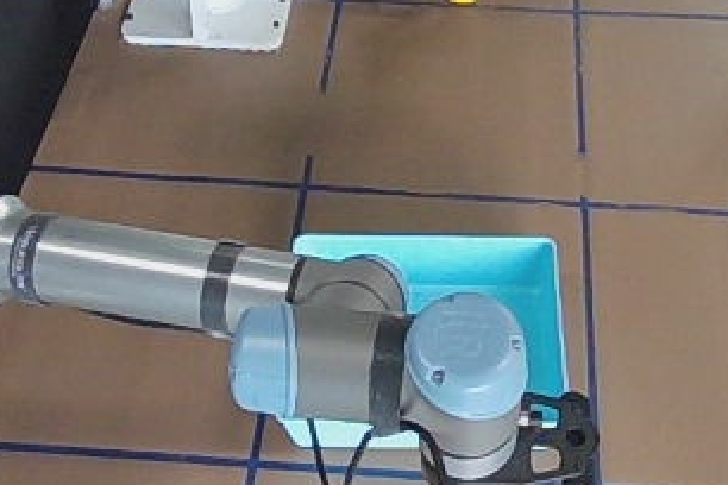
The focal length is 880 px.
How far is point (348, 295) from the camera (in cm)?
63.2
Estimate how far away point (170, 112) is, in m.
1.341
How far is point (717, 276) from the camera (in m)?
1.171
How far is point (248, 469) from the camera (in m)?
1.021
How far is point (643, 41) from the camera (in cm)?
143.0
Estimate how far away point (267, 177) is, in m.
1.263
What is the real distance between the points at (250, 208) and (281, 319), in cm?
67.3
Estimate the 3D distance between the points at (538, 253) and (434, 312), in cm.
56.7
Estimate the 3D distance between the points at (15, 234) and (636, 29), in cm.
105.3
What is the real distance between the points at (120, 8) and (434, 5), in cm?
52.0
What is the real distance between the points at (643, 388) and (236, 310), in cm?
58.2
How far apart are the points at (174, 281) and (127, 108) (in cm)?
72.5
